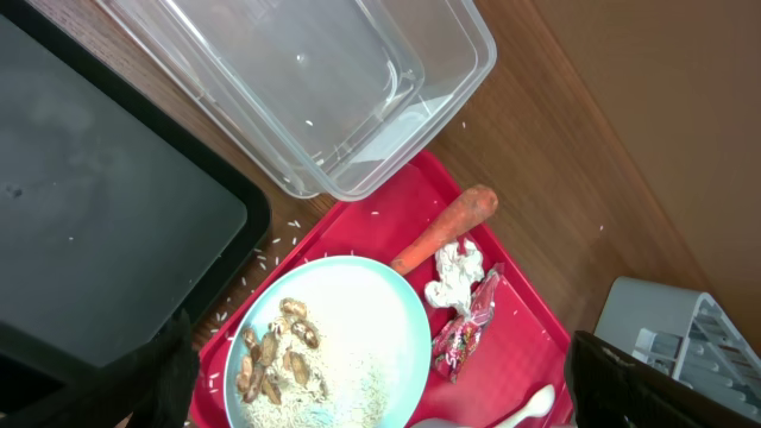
Q: If you stood in front of the camera facing into its lens, which hand would be on the side of the red tray near (516, 360): left or right?
A. right
B. left
A: B
Q: Would an arrow drawn from the gripper pointing away from the white tissue aim to the left or right?
A. left
B. right
A: A
Q: If you stood in front of the camera looking at it, would the red tray near (516, 360) be on your left?
A. no
B. yes
A: B
